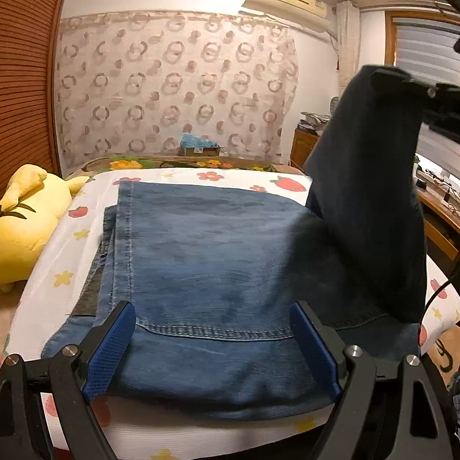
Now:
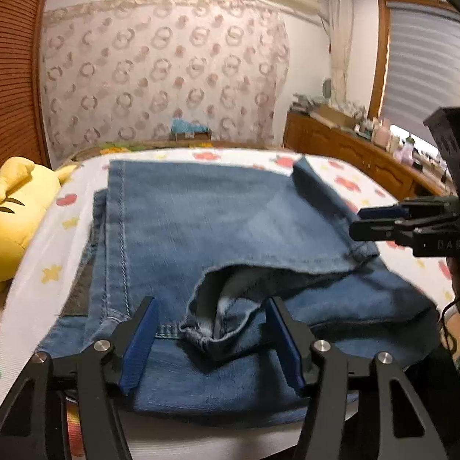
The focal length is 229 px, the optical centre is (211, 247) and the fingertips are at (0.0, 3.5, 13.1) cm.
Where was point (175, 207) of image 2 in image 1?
[176, 227]
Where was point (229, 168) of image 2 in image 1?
[227, 191]
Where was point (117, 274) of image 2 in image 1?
[123, 282]
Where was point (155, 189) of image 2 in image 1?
[159, 210]
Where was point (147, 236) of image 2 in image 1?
[150, 251]
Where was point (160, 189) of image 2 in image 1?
[164, 209]
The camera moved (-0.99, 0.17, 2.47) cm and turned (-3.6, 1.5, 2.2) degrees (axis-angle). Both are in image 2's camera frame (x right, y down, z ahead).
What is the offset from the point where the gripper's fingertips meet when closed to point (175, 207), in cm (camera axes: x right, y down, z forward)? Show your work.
In image 1: (176, 227)
Lens distortion: small
Corrected for the turn = (176, 227) rotated by (3.6, -1.5, -2.2) degrees = (169, 214)
Disparity in y = 214 - 207 = 7 px, too small to triangulate
Depth: about 19.8 cm
Right of the camera = (x - centre x) * depth / focal length = (175 - 211) * 19.8 / 229 = -3.1 cm
Down from the camera = (y - centre y) * depth / focal length = (207 - 247) * 19.8 / 229 = -3.5 cm
Offset = (right, down, depth) - fingertips = (-3.1, -3.5, 19.8) - (0.0, 3.5, 13.1) = (-3.1, -7.0, 6.7) cm
If I closed now, would that point be between the fingertips? no
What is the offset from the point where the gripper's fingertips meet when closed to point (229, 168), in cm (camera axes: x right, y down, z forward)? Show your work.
In image 1: (227, 191)
Lens distortion: small
Corrected for the turn = (227, 191) rotated by (3.6, -1.5, -2.2) degrees = (219, 175)
Disparity in x = 219 - 229 = -10 px
Pixels from centre = 219 - 211 = 8 px
Depth = (focal length * move right - pixels from centre * move ahead) / disparity = (229 * (-0.99) - 8 * 2.47) / (-10) = (-226.71 - 19.76) / (-10) = -246.47 / (-10) = 24.6 cm
Right of the camera: about 2.0 cm
Down from the camera: about -8.9 cm
Offset = (right, down, depth) - fingertips = (2.0, -8.9, 24.6) - (0.0, 3.5, 13.1) = (2.0, -12.4, 11.5) cm
If I closed now, would that point be between the fingertips? no
